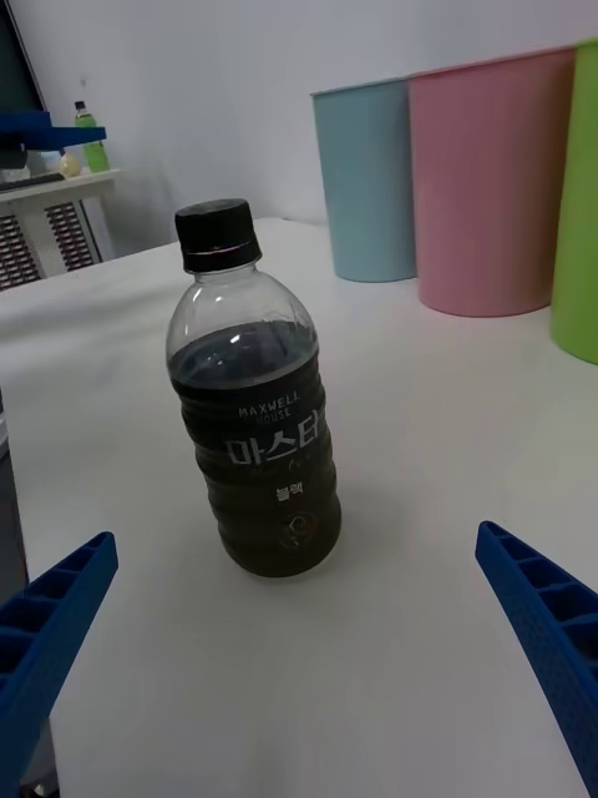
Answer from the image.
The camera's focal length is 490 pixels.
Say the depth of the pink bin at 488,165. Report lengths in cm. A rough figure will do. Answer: About 43 centimetres.
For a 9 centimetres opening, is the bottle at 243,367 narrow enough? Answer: yes
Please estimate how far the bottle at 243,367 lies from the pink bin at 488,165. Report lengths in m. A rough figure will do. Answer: approx 0.36 metres
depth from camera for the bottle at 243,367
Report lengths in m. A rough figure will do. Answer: Around 0.19 metres.
